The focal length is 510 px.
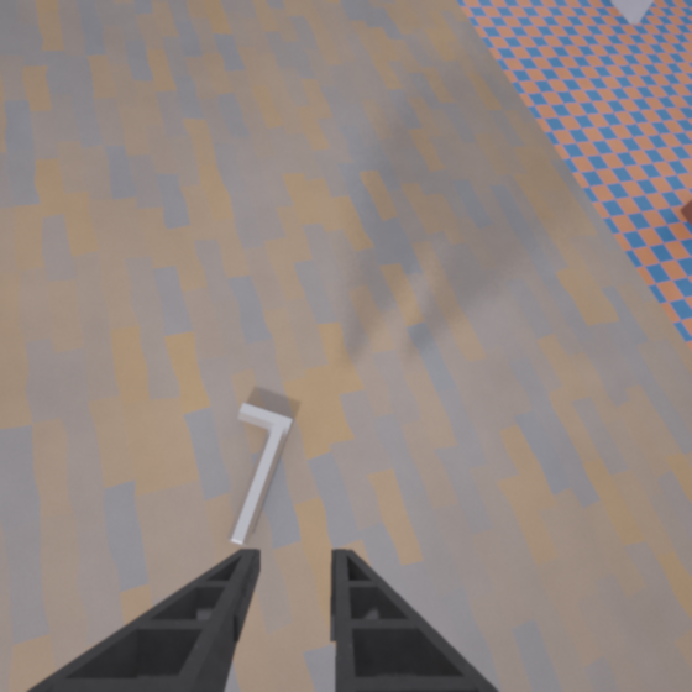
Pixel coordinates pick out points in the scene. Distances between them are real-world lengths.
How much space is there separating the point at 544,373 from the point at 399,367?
76 mm

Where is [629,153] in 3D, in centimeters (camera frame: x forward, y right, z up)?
(147.4, 82.0, 55.6)

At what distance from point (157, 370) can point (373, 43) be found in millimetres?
284

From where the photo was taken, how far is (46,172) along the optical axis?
0.257 metres

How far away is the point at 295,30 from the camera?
0.352m

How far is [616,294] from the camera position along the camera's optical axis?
0.293 metres

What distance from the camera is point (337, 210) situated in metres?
0.283

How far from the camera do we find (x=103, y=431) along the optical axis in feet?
0.670

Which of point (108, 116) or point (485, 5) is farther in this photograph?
point (485, 5)

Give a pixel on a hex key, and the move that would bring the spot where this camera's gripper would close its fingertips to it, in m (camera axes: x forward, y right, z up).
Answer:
[260,468], offset (0.064, -0.021, 0.009)

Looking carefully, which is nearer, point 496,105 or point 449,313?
point 449,313

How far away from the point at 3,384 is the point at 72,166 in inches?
4.81

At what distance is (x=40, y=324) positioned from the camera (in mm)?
220

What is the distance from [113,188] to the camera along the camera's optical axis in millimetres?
261

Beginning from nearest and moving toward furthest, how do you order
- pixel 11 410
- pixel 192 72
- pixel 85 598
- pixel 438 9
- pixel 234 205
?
pixel 85 598
pixel 11 410
pixel 234 205
pixel 192 72
pixel 438 9

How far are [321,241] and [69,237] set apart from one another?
0.400 ft

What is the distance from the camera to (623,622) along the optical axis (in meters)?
0.209

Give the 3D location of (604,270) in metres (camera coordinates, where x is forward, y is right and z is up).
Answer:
(0.301, 0.153, 0.045)
